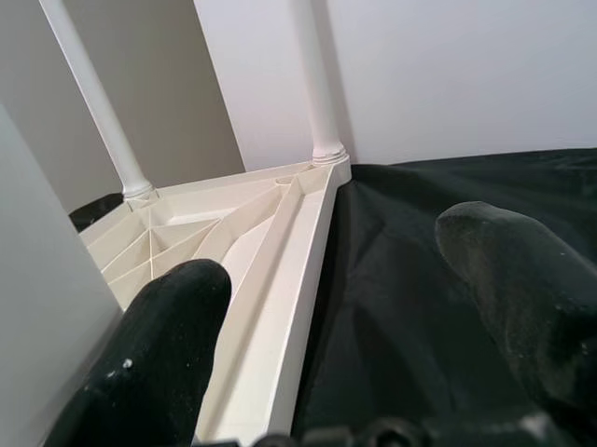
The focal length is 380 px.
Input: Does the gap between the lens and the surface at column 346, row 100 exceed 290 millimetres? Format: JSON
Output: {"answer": true}
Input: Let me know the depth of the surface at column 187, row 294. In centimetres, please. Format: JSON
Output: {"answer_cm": 8}
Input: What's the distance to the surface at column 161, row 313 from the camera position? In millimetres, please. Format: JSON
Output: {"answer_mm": 72}
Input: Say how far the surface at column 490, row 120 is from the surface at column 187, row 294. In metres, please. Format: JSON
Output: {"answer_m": 0.51}
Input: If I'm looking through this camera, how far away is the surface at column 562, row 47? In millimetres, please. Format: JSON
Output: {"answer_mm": 425}
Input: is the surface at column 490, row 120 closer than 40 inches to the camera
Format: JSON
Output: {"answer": true}
